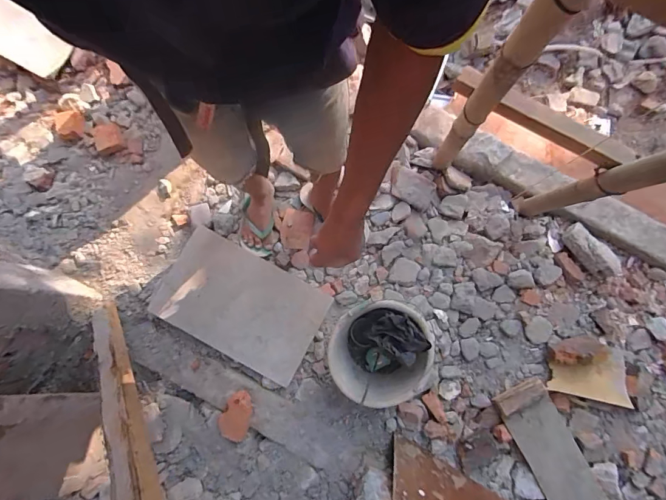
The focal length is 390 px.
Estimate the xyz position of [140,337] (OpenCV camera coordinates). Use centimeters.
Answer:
(-58.3, 26.6, 116.4)

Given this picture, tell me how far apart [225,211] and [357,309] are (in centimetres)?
57.5

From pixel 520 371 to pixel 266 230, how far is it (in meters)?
0.889

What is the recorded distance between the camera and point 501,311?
121.1cm

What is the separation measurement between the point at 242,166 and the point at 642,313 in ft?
4.241

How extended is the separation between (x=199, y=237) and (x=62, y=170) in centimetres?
50.4

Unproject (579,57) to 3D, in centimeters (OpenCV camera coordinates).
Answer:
(102.3, -79.6, 161.9)

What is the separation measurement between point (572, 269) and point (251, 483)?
1.183 metres

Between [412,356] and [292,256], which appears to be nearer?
[412,356]

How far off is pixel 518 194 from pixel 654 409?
2.488ft

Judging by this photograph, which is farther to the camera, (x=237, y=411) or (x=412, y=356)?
(x=237, y=411)

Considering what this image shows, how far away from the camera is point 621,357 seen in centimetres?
116.5

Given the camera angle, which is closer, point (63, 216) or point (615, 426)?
point (615, 426)

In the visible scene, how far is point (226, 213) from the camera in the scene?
4.124 ft

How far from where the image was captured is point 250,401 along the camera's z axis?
110.3 centimetres

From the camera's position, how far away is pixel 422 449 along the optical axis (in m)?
1.095

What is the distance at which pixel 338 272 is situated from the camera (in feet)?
4.090

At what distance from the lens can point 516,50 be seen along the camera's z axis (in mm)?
608

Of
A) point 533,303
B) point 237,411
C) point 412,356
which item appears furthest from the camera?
point 533,303

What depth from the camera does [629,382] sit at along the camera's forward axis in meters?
1.115

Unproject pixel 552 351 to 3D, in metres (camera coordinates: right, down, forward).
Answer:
(0.661, 0.308, 1.147)

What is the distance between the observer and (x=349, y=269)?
1.248 meters

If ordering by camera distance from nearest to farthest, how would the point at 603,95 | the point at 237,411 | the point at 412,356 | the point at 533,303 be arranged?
the point at 412,356 → the point at 237,411 → the point at 533,303 → the point at 603,95
